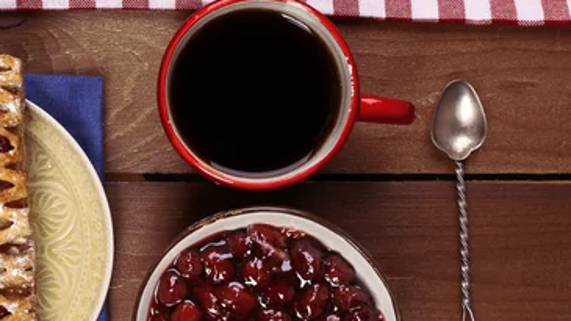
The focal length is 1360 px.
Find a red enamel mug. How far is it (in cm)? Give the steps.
Pixel: (343, 71)
Opposite edges: (161, 71), (412, 115)
Size in pixels = √((412 − 161)² + (115 − 71)²) = 255 px
Real size ≈ 10.8 cm
Distance = focal length × real size ÷ size in pixels = 1360 × 10.8 ÷ 255 = 57.6 cm
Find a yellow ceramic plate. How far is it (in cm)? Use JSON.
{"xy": [52, 224], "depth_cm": 62.3}
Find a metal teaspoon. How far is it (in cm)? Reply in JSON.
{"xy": [457, 146], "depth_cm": 63.6}
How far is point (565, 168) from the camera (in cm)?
64.5
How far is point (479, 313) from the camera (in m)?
0.644
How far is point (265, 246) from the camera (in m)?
0.581
